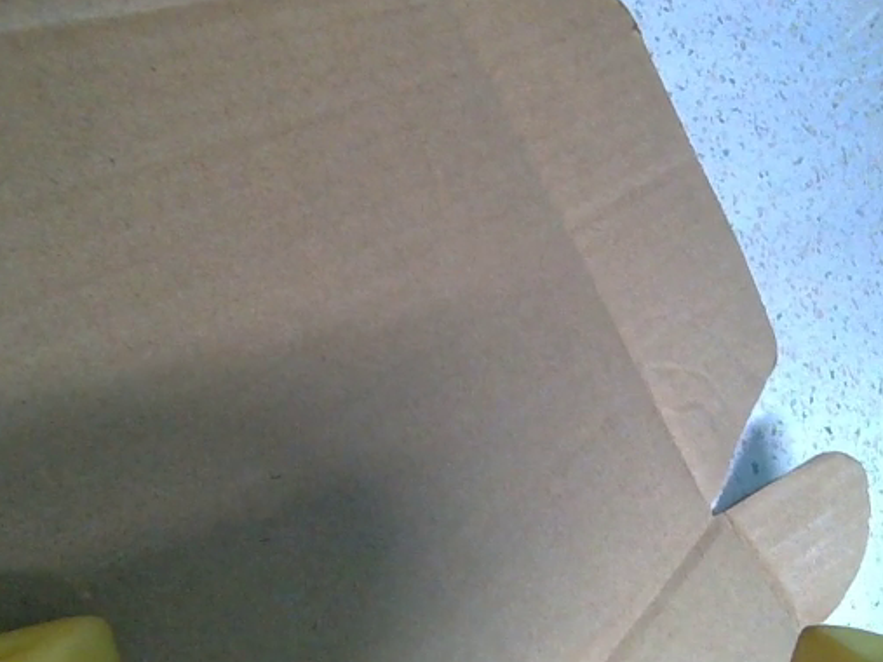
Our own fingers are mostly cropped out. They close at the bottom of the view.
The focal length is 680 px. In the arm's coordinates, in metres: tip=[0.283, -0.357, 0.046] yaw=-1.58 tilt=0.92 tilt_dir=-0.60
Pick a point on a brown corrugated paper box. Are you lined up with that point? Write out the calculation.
Brown corrugated paper box: pixel (330, 352)
Going straight down, the gripper lands at: (339, 643)
Offset right in the picture ≈ -0.004 m
Offset up in the picture ≈ 0.053 m
Picture right, in the arm's axes = (cos(yaw), sin(yaw)) = (cos(-1.58), sin(-1.58)) = (-0.009, -1.000)
Picture up, in the arm's axes = (-sin(yaw), cos(yaw)) = (1.000, -0.009)
Move = offset right × picture right + offset up × picture up = -0.004 × (-0.009, -1.000) + 0.053 × (1.000, -0.009) = (0.053, 0.004) m
Goal = tip + move = (0.283, -0.357) + (0.053, 0.004) = (0.336, -0.353) m
Length of the move = √(0.053² + 0.004²) = 0.053 m
Lined up (within 0.02 m)? 0.053 ≥ 0.02, so no
